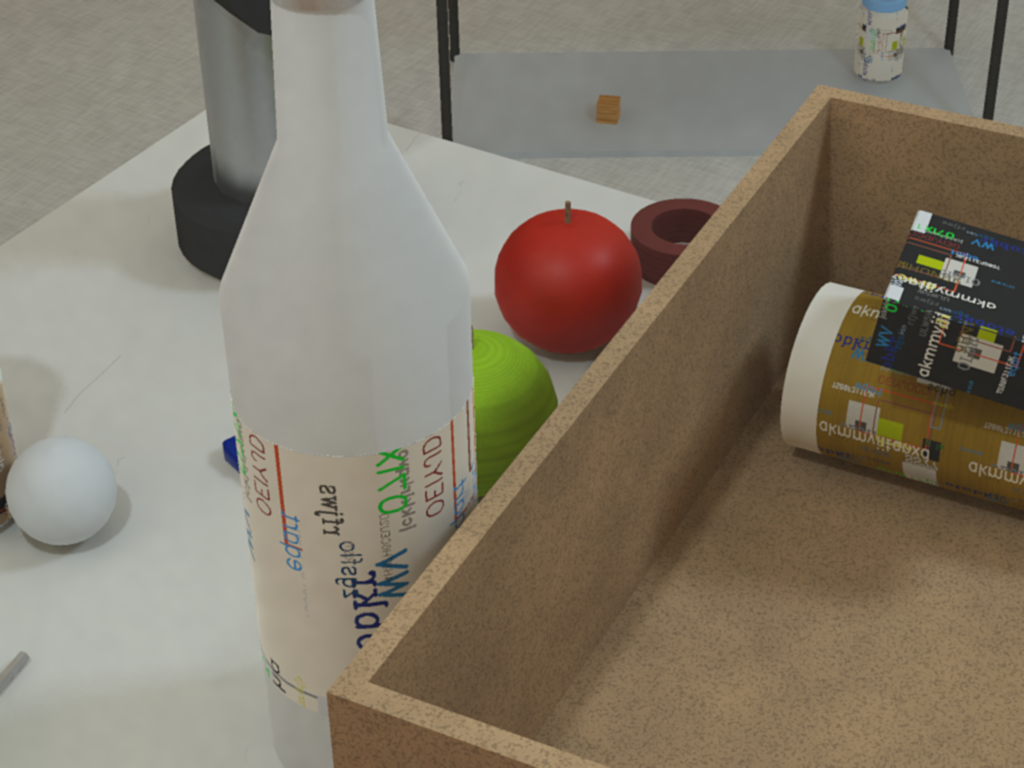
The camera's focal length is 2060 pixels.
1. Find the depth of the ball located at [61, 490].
The camera is 0.790 m from the ball located at [61, 490].
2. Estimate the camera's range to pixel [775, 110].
Somewhere near 2.608 m.
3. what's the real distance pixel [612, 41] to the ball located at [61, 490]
I get 2.088 m.
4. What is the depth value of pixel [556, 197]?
1.028 m from the camera.
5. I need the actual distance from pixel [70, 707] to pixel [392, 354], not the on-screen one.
Looks like 0.229 m.
